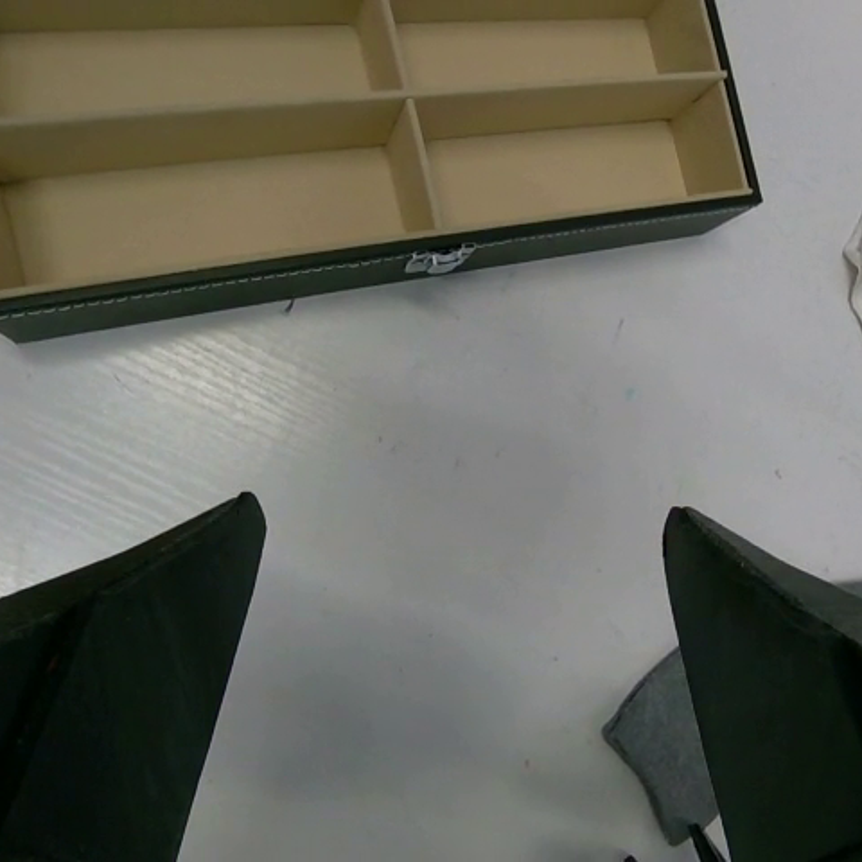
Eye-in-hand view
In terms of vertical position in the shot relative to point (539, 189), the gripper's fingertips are further down.
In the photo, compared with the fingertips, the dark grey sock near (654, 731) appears lower.
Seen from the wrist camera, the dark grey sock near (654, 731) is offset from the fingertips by 9 centimeters right.
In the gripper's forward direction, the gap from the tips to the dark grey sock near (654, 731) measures 3 centimeters.
